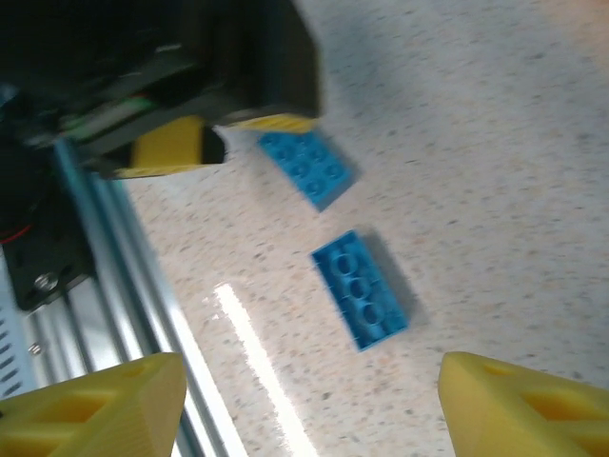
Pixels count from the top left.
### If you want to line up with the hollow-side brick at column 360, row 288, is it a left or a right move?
Right.

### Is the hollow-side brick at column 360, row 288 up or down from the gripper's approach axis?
Down.

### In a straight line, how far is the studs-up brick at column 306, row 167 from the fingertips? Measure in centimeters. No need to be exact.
Roughly 17 cm.

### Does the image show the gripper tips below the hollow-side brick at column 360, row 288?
Yes.

